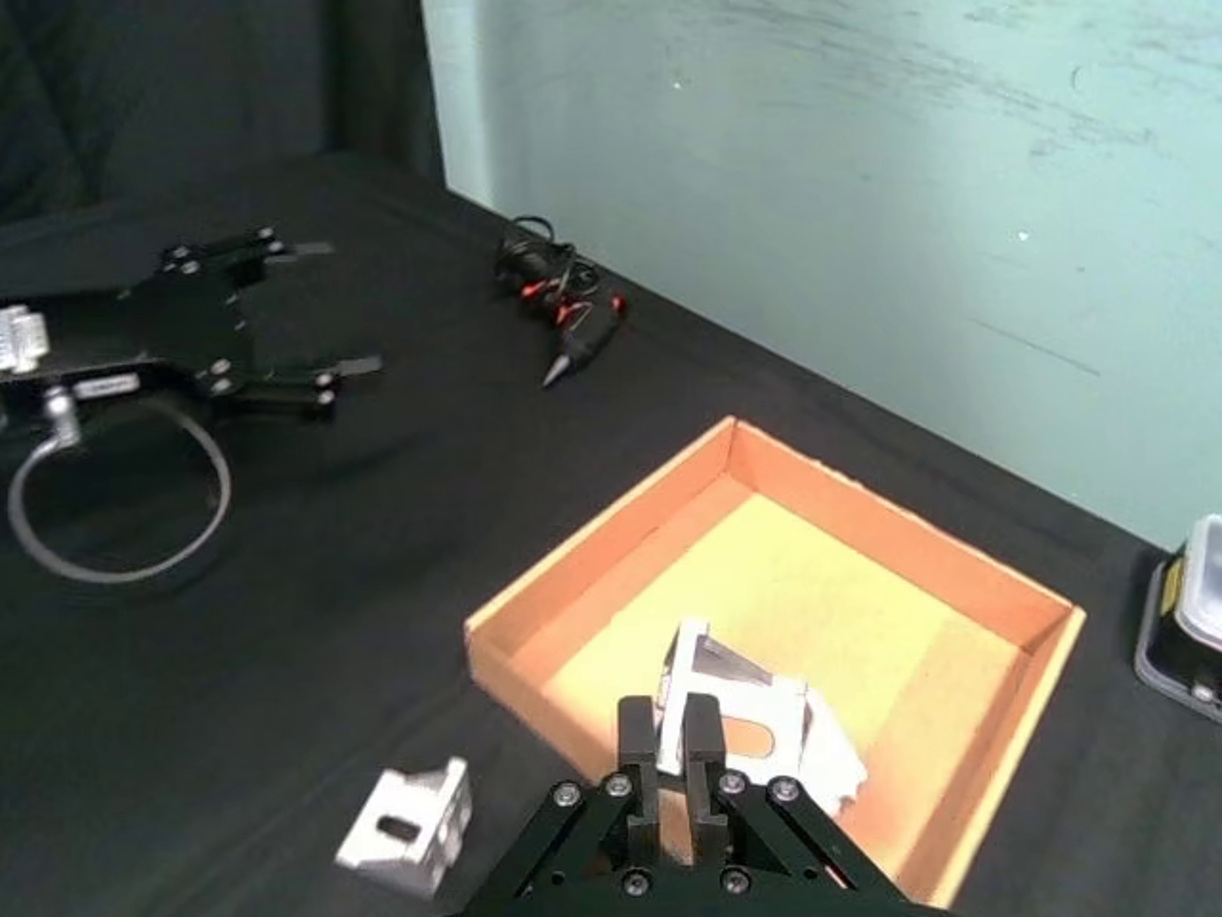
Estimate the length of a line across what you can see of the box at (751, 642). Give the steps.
True size ~ 20.4 cm
Endpoints: (559, 546), (1012, 773)
Apparent size = sqrt((1012 - 559)**2 + (773 - 546)**2) = 507 px
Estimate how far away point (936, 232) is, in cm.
71.0
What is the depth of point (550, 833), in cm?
12.3
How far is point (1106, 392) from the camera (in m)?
0.672
